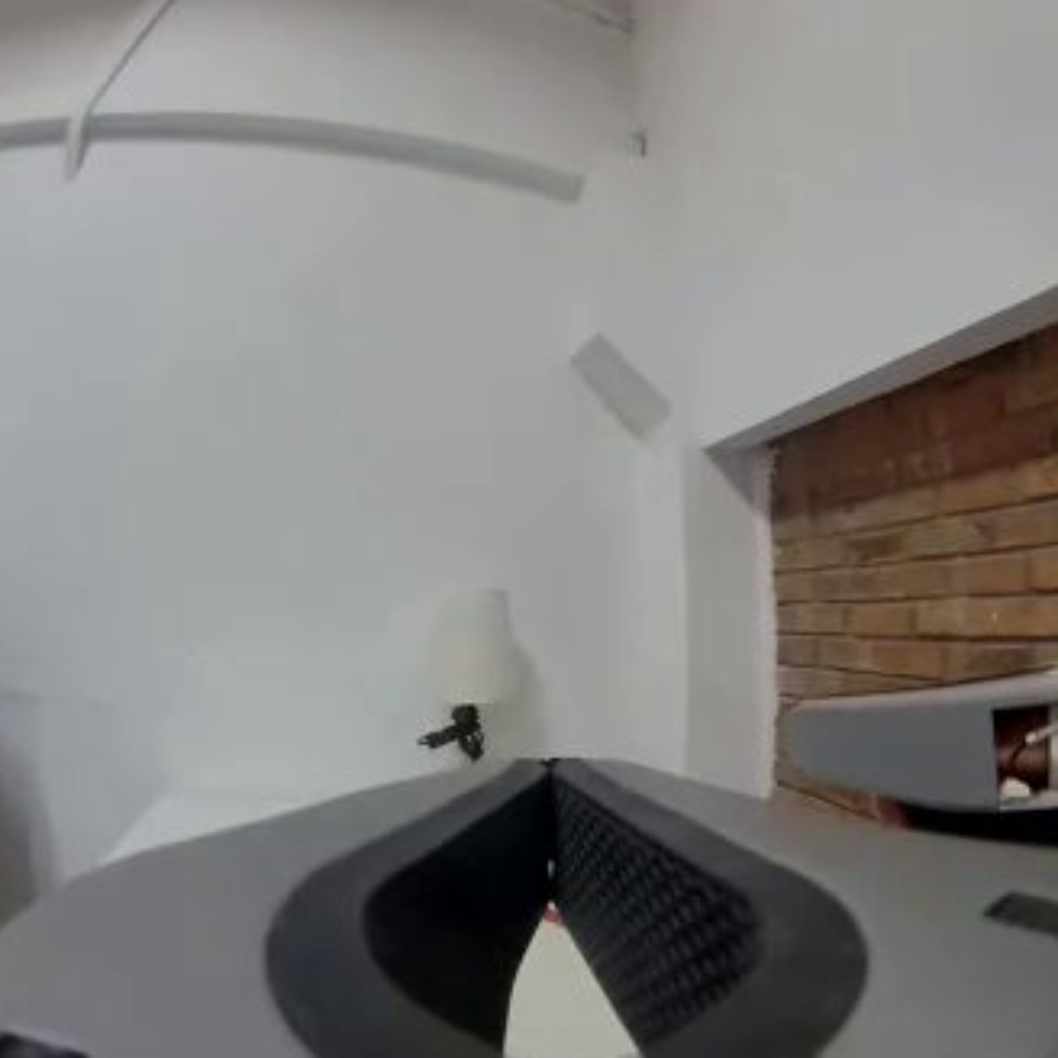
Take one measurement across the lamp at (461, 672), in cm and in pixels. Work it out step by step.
Physical span ≈ 15.0 cm
Edge pixels: (426, 670), (519, 677)
Span in the image = √((519 - 426)² + (677 - 670)²) = 93 px
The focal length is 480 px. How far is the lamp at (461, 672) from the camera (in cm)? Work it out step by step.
Distance from the camera = focal length × physical span / span in the image = 480 × 15.0 / 93 = 77.4 cm
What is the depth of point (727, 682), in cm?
89.7
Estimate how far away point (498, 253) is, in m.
1.092
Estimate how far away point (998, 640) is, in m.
0.520
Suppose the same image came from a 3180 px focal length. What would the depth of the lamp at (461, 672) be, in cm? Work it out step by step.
Distance from the camera = focal length × physical span / span in the image = 3180 × 15.0 / 93 = 512.9 cm
